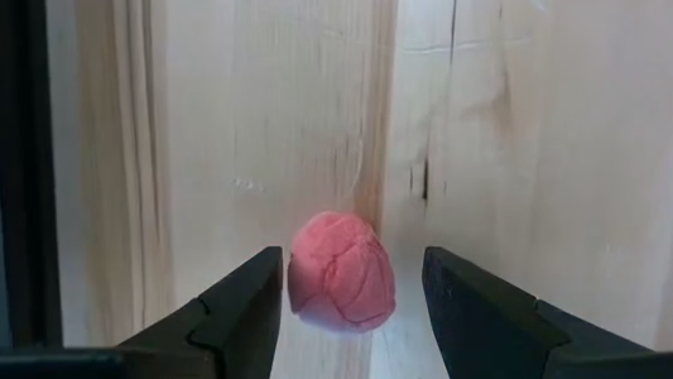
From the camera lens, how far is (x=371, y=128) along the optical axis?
0.117 meters

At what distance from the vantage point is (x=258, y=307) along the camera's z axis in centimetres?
7.7

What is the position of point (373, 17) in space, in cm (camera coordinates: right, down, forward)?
(1.0, -4.7, 11.3)

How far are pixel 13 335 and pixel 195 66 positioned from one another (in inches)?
3.39

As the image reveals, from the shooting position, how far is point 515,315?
6.9 centimetres

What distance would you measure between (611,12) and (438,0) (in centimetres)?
4.8

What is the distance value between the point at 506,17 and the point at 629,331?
10.2 centimetres

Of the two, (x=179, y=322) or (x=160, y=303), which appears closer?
(x=179, y=322)

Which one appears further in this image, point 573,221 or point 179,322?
point 573,221

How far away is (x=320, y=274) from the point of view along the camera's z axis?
3.59 inches

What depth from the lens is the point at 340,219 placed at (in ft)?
0.332

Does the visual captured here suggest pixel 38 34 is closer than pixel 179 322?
No

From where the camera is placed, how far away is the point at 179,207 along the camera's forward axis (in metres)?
0.119

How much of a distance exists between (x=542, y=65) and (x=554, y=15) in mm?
13

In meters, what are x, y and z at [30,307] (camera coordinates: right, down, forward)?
(-0.084, 0.032, 0.107)

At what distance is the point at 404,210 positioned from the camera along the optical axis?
12.0 centimetres

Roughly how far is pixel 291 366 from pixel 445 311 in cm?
5.9

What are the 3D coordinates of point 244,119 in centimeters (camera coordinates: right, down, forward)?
(-2.6, -2.0, 11.6)

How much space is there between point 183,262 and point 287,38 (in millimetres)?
72

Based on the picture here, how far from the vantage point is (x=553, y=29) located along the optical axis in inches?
4.52

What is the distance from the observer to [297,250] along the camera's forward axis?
98 mm
